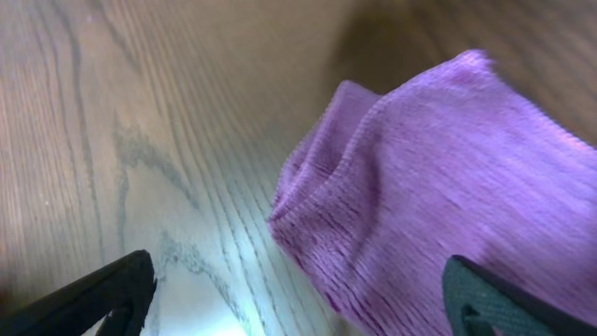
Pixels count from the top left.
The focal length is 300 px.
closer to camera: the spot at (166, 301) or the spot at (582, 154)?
the spot at (582, 154)
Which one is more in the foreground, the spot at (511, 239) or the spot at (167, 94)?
The spot at (511, 239) is nearer.
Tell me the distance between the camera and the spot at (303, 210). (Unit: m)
0.134 metres.
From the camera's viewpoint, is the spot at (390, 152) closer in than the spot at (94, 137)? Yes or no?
yes
